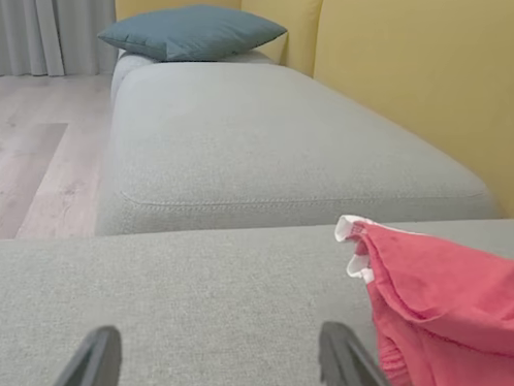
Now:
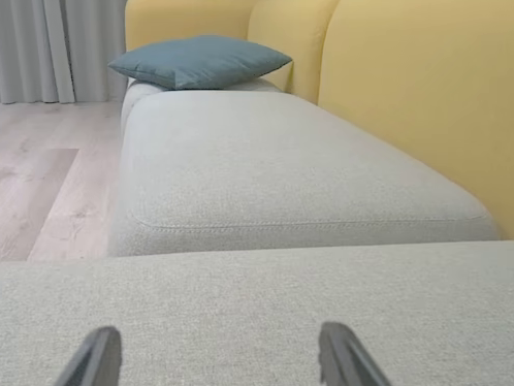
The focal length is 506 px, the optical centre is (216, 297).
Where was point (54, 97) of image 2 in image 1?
[42, 70]
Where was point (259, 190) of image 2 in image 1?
[252, 166]
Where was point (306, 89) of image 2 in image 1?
[301, 61]
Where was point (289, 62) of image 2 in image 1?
[284, 33]
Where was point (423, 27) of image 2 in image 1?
out of view
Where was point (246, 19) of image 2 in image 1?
out of view
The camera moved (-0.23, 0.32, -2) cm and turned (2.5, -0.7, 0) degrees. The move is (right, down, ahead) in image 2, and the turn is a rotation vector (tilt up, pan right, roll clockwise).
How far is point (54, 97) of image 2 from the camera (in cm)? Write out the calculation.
Match in image 1: (42, 70)
Lens distortion: small
Without the rotation = (42, 70) rotated by (-2.5, 0.7, 0) degrees = (52, 97)
Shift in x = 52 - 54 = -2 px, too small to triangulate
Estimated depth ≈ 351.5 cm
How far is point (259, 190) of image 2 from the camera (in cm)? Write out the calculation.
Match in image 1: (252, 166)
Lens distortion: small
Without the rotation = (252, 166) rotated by (-2.5, 0.7, 0) degrees = (258, 189)
Shift in x = 258 - 259 = -1 px, too small to triangulate
Estimated depth ≈ 71.3 cm
